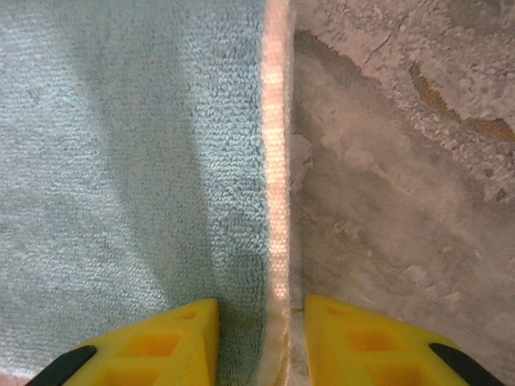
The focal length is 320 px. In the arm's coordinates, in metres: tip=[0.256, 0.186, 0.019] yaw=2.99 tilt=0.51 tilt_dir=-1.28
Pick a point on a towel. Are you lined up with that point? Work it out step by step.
Towel: pixel (121, 161)
Going straight down, the gripper lands at: (262, 312)
Gap right in the picture ~ -0.041 m
Gap up in the picture ~ 0.046 m
Picture right, in the arm's axes = (cos(yaw), sin(yaw)) = (cos(2.99), sin(2.99)) = (-0.989, 0.151)
Picture up, in the arm's axes = (-sin(yaw), cos(yaw)) = (-0.151, -0.989)
Move = gap right * picture right + gap up * picture up = -0.041 * (-0.989, 0.151) + 0.046 * (-0.151, -0.989) = (0.034, -0.052) m
New position = tip + move = (0.256, 0.186) + (0.034, -0.052) = (0.290, 0.134) m
Distance to move = sqrt(0.034**2 + (-0.052)**2) = 0.062 m
Lined up (within 0.02 m)? 0.062 >= 0.02, so no
